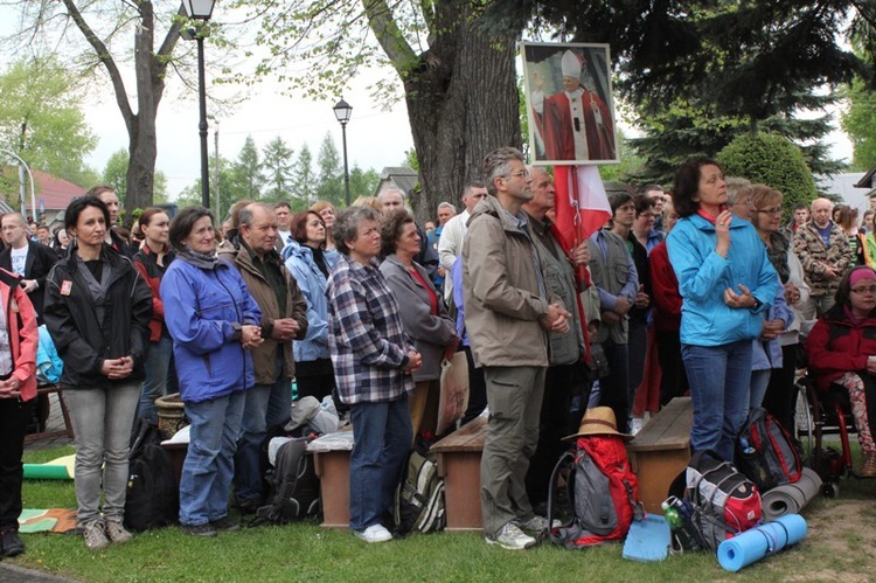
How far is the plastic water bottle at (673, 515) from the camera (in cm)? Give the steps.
Endpoints: (668, 497), (677, 528)
Actual size ≈ 18.2 cm
Size in pixels = √((677 − 668)² + (528 − 497)²) = 32 px
Focal length ≈ 960 px
Distance from the camera = focal length × actual size / size in pixels = 960 × 18.2 / 32 = 546.0 cm
